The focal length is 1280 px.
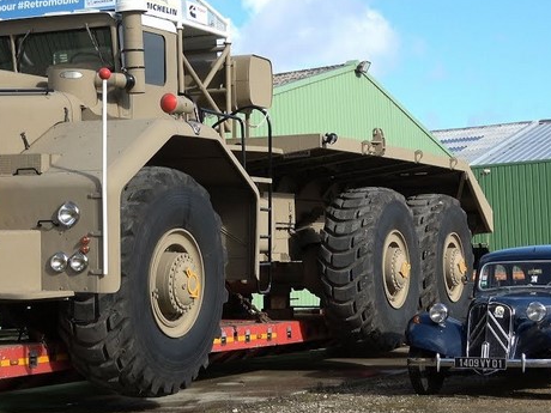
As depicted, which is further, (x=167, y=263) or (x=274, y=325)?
(x=274, y=325)

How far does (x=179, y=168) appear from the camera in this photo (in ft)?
32.8

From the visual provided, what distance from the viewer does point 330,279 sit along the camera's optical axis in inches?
464

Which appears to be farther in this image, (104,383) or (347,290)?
(347,290)

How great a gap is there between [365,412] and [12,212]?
2973 mm

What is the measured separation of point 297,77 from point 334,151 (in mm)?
18709

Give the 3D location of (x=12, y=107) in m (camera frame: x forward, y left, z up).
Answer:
(8.70, 1.79, 0.68)

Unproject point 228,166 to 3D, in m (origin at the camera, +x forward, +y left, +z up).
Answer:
(9.94, 0.37, 0.31)

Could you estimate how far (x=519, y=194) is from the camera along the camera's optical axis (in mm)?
36982

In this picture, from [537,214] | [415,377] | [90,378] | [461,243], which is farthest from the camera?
[537,214]

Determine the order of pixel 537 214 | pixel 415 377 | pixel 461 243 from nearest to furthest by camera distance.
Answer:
pixel 415 377 < pixel 461 243 < pixel 537 214

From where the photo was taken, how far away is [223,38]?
11284 mm

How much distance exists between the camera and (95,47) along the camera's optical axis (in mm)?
9905

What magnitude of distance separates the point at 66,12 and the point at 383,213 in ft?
12.3

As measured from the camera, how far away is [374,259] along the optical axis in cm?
1191

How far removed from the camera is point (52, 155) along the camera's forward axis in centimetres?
851

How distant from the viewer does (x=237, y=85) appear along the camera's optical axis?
11439mm

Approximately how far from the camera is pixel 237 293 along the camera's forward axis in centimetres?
1201

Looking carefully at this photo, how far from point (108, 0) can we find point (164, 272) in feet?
7.80

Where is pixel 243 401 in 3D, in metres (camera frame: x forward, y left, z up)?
(10.42, 0.26, -1.59)

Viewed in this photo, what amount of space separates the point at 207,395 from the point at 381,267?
86.2 inches

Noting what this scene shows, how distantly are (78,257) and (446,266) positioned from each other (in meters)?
6.53

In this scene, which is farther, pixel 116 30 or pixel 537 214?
pixel 537 214
